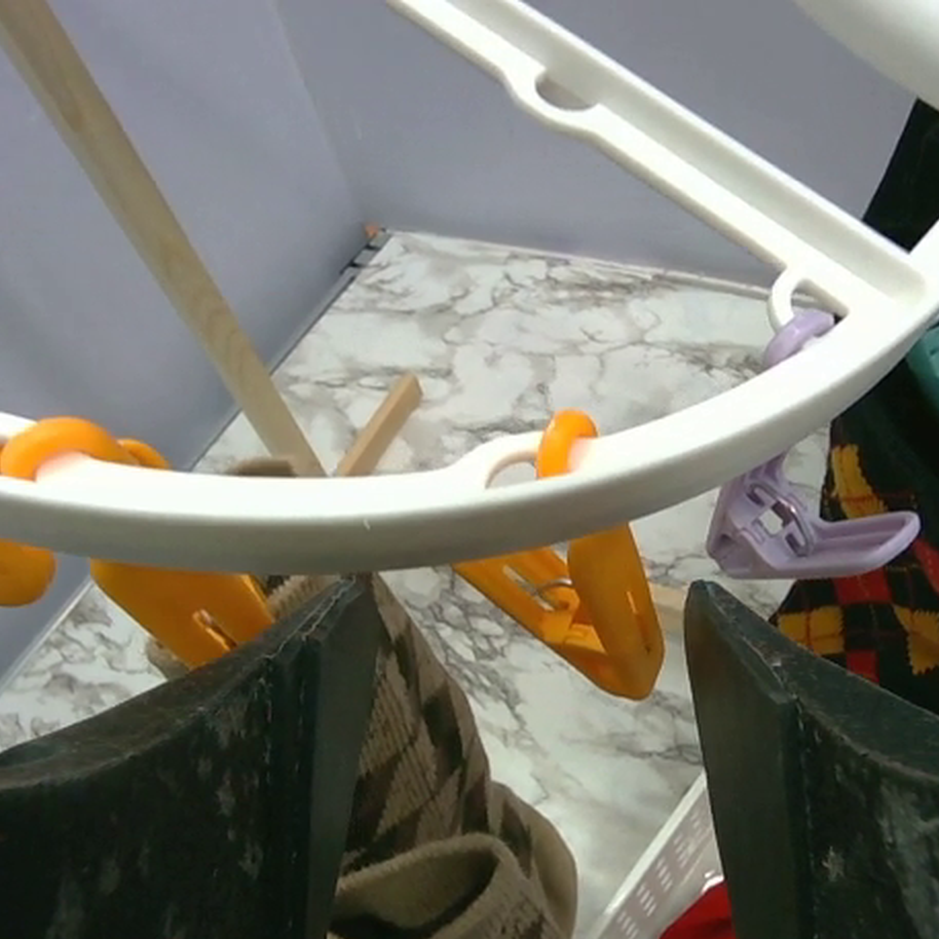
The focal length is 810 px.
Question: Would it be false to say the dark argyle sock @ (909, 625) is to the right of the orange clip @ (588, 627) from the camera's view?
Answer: No.

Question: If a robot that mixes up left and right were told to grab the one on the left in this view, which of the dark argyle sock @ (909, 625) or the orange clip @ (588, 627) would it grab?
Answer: The dark argyle sock.

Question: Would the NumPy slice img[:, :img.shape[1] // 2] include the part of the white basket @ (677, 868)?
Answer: No.

